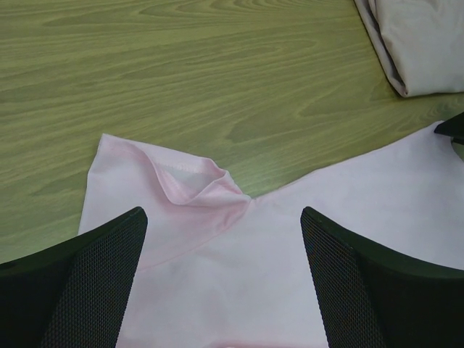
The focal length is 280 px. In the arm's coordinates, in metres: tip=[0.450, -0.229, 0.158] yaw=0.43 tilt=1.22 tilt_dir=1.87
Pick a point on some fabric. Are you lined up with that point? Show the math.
Fabric: at (222, 278)
Going straight down, the gripper lands at: (178, 239)
Gap right in the image ≈ 0.044 m
Gap up in the image ≈ -0.036 m
Image right, in the arm's axes = (cos(yaw), sin(yaw)) = (cos(0.43), sin(0.43)) = (0.909, 0.417)
Image up, in the arm's axes = (-sin(yaw), cos(yaw)) = (-0.417, 0.909)
Move = gap right × image right + gap up × image up = 0.044 × (0.909, 0.417) + (-0.036) × (-0.417, 0.909) = (0.055, -0.014) m
New position = tip + move = (0.450, -0.229) + (0.055, -0.014) = (0.505, -0.243) m
Length of the move = √(0.055² + (-0.014)²) = 0.057 m
Lined up (within 0.02 m)? 0.057 ≥ 0.02, so no
